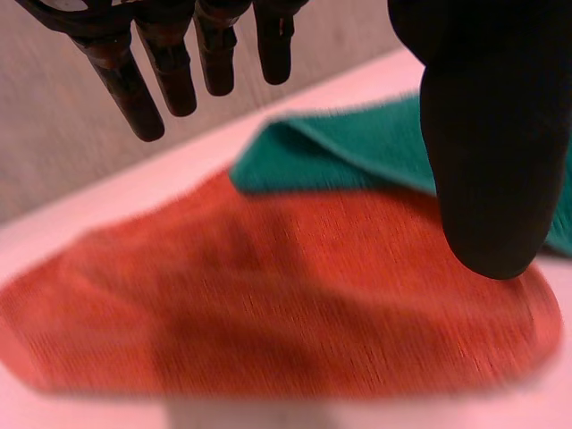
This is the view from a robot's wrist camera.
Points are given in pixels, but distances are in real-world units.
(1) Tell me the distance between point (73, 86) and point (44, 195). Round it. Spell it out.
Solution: Eight inches.
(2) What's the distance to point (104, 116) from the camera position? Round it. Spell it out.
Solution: Twenty-four inches.
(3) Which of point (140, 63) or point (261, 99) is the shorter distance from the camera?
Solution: Point (140, 63).
